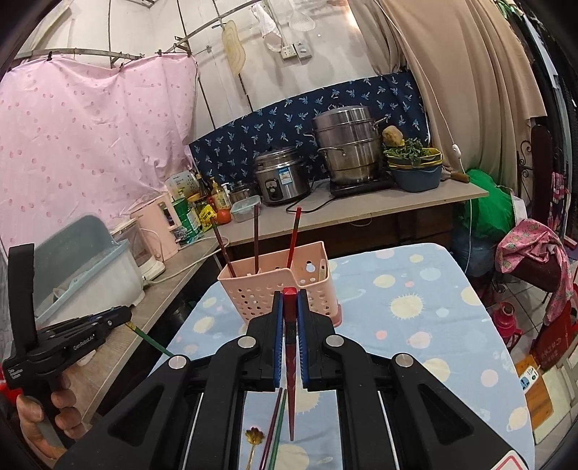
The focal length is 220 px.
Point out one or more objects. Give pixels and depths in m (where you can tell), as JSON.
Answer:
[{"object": "green chopstick", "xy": [154, 342]}, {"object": "tablecloth", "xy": [415, 325], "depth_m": 0.312}, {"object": "pink utensil holder", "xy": [253, 293], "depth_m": 0.366}, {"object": "red chopstick", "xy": [290, 347]}, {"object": "rice cooker", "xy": [280, 175], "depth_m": 1.002}, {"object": "gold spoon", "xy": [254, 439]}]

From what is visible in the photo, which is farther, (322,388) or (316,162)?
(316,162)

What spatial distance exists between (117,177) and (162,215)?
1.011ft

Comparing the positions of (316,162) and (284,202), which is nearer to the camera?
(284,202)

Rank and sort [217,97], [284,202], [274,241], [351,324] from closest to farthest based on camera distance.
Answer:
1. [351,324]
2. [274,241]
3. [284,202]
4. [217,97]

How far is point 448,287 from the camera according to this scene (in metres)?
0.350

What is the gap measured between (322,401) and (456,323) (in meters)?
0.248

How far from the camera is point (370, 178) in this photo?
2.888 feet

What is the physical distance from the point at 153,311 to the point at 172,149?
102.9 centimetres

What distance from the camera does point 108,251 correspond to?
0.584 m

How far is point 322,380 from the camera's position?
64mm

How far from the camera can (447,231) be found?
2.625 ft

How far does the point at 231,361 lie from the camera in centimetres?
6.6

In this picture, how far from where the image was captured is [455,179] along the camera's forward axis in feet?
2.459

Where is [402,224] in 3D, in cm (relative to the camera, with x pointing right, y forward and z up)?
(45.7, 83.1, 7.6)

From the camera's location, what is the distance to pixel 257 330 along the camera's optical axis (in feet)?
0.291

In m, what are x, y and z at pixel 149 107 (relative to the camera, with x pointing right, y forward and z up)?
(-0.791, 0.897, 0.756)

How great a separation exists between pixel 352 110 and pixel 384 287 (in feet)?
2.271
